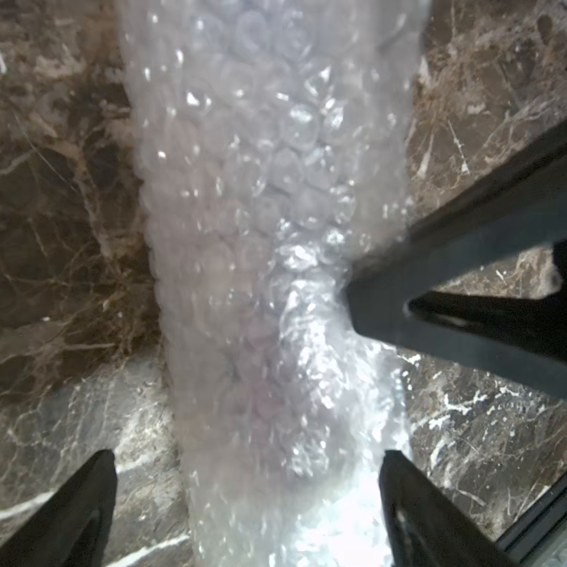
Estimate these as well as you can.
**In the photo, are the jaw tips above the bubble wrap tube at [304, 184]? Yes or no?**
no

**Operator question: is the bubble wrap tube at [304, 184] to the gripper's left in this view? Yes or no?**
no

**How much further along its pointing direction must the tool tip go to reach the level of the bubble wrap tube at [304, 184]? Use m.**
~0.029 m

